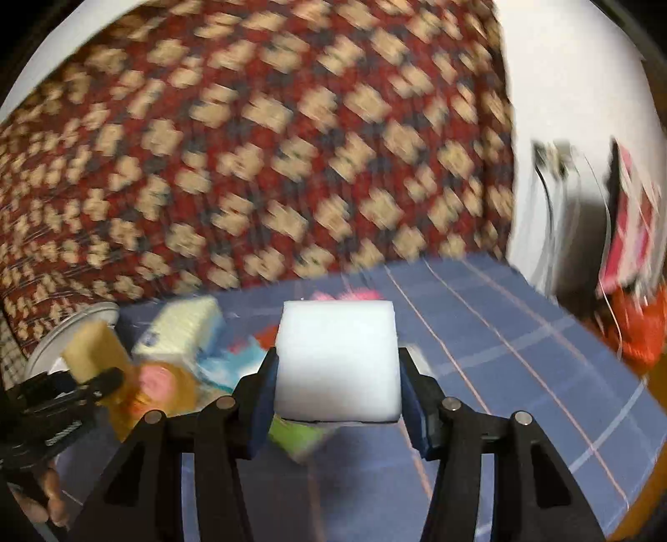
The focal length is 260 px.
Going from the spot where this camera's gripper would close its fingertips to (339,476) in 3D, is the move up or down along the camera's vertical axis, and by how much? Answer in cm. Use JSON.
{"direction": "down", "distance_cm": 12.2}

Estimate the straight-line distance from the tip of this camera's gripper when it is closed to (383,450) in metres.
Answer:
0.13

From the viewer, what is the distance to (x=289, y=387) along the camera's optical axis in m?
0.10

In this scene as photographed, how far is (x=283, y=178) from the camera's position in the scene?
419 mm

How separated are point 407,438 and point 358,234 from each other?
38.5cm

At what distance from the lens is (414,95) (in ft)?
1.21

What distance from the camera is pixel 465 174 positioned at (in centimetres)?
46.1

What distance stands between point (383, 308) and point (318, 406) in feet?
0.18

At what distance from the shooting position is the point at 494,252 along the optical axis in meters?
0.53

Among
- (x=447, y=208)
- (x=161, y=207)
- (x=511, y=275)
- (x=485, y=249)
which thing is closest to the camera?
(x=161, y=207)

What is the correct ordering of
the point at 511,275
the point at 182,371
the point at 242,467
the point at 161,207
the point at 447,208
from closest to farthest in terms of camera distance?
the point at 242,467 < the point at 182,371 < the point at 161,207 < the point at 511,275 < the point at 447,208

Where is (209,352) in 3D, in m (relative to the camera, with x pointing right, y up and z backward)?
(-0.181, -0.093, -0.324)

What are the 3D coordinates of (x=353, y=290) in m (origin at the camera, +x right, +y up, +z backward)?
(0.030, -0.006, -0.456)

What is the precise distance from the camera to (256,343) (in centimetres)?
27.0

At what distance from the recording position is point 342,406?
0.09 metres

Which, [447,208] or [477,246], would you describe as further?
[477,246]

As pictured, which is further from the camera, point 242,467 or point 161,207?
point 161,207

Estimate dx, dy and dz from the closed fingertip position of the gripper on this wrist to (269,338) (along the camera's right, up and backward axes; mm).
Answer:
(-83, -26, -172)

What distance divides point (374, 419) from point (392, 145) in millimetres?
465

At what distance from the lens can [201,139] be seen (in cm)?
34.1

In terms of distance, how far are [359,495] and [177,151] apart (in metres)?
0.53

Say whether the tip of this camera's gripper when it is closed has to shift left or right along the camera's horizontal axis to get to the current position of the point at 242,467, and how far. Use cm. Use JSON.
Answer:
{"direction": "left", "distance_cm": 8.5}

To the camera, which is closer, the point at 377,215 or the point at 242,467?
the point at 242,467

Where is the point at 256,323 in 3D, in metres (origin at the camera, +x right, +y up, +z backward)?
(-0.125, -0.056, -0.385)

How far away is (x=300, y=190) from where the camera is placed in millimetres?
437

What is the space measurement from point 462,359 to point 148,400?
0.35 metres

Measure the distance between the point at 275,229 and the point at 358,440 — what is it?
38.3 cm
